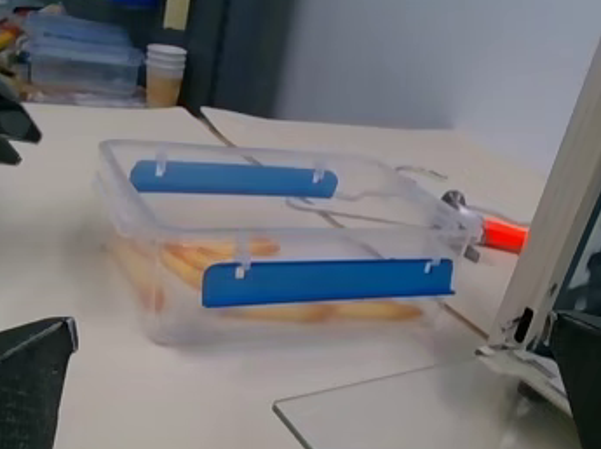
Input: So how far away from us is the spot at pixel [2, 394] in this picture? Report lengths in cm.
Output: About 7.4 cm from the camera.
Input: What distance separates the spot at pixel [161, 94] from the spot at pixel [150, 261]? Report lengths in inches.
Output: About 31.6 in.
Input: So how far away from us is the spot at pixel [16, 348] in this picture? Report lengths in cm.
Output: Close to 8.0 cm.
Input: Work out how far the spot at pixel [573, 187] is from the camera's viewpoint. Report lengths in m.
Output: Roughly 0.309 m from the viewpoint.
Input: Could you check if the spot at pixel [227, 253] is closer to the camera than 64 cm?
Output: Yes
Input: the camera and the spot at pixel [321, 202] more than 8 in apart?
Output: Yes
